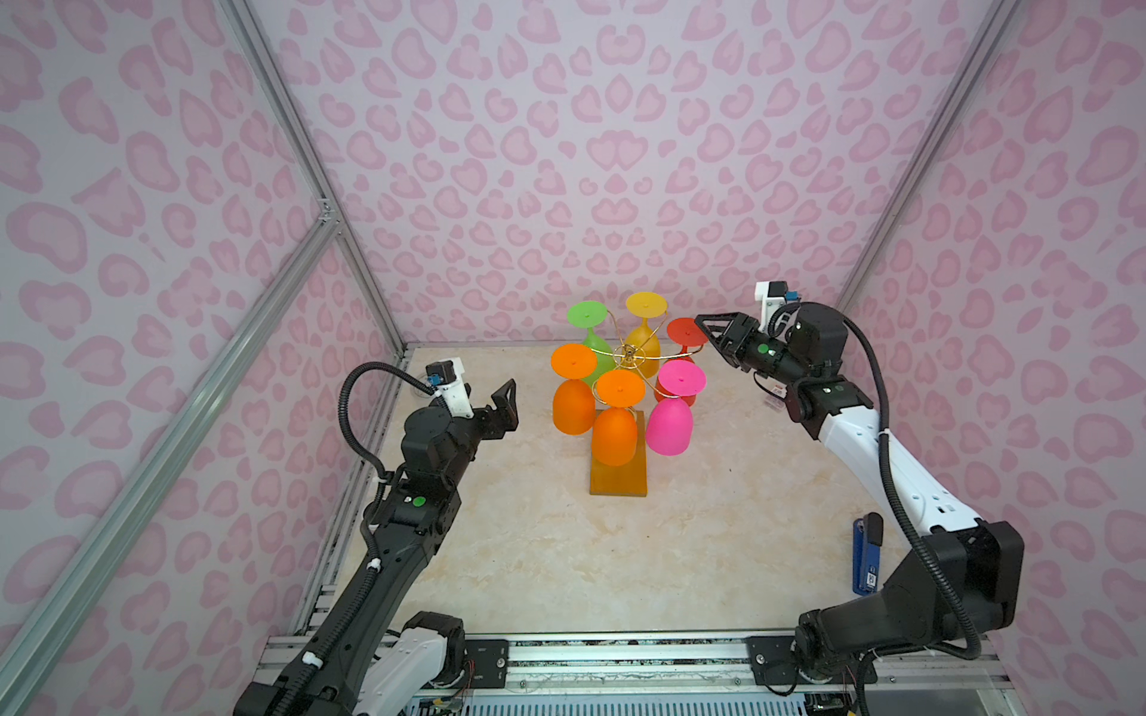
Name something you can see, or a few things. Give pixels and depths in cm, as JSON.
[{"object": "green wine glass", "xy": [590, 314], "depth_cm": 82.3}, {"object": "gold wire glass rack", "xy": [605, 480], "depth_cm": 94.7}]
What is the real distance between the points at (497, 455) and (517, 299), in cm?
40.5
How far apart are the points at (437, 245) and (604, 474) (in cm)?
64.5
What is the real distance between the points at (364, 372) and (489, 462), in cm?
50.8
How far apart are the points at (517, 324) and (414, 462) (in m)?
0.71
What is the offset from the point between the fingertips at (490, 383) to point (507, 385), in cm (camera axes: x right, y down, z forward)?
3.6, 0.2, -4.8
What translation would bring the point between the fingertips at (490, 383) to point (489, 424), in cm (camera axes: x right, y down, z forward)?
1.6, 6.1, -8.7
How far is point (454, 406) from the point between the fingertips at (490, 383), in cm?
11.4
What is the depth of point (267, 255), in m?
0.79
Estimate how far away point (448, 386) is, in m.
0.63
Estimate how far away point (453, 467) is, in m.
0.61
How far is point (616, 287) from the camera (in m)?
1.13
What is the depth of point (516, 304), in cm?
116.7
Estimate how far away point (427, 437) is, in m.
0.55
